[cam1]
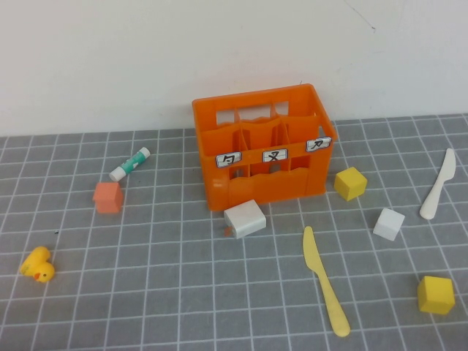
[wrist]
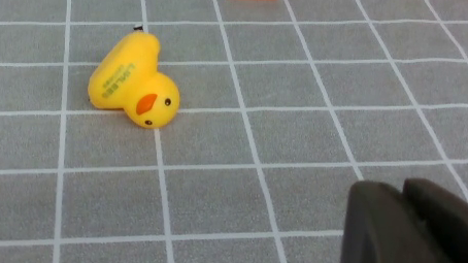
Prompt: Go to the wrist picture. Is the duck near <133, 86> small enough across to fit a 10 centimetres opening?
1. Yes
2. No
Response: 1. Yes

